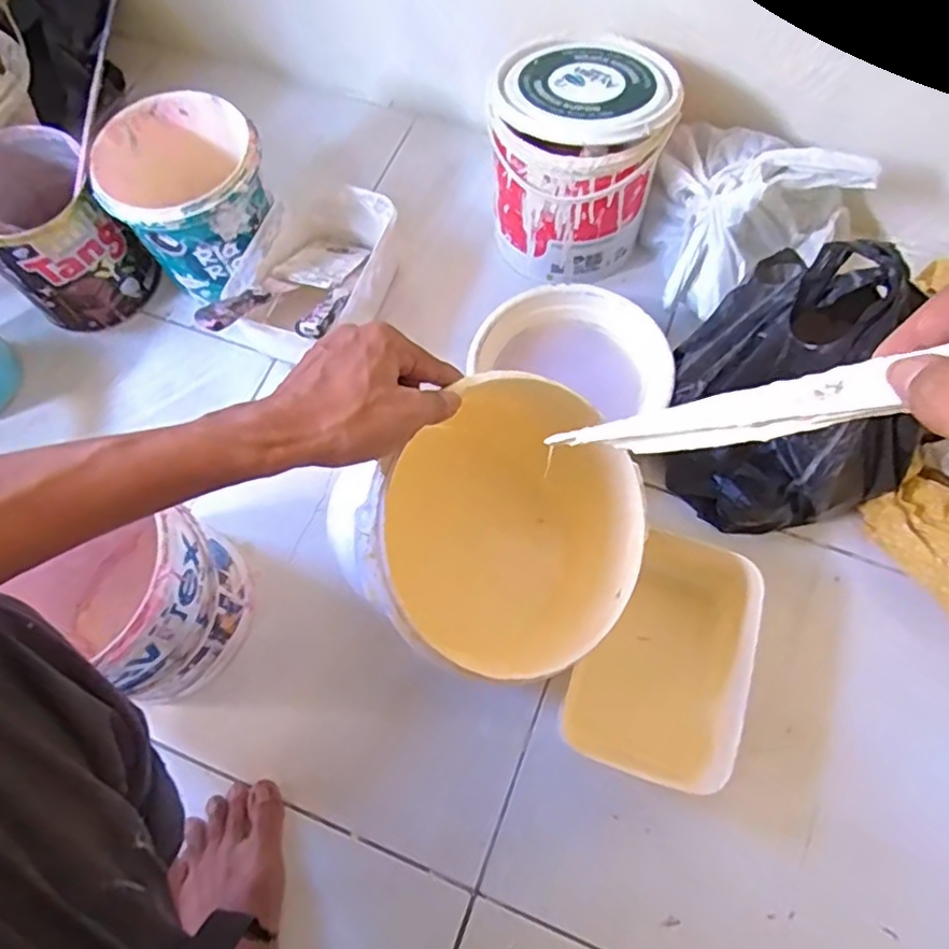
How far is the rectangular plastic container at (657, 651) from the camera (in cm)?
59.0
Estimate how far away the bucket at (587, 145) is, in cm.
70.8
